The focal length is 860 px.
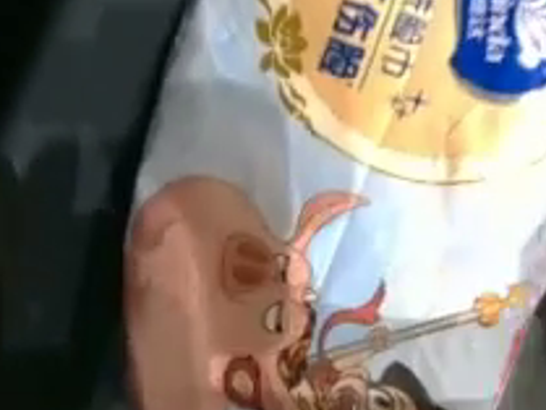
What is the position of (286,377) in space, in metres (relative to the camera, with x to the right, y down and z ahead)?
(0.002, 0.026, 0.125)

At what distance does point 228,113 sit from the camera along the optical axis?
141 millimetres

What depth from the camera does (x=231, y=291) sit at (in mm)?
130

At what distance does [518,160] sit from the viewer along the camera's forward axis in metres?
0.13

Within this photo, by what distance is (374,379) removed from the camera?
0.12 meters

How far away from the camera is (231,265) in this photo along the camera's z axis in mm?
131

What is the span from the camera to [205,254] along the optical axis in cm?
13.3

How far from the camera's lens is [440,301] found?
0.13m

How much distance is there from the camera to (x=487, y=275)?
12.7cm

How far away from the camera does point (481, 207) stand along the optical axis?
5.12 inches

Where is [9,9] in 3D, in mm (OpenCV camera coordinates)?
(-82, -60, 269)
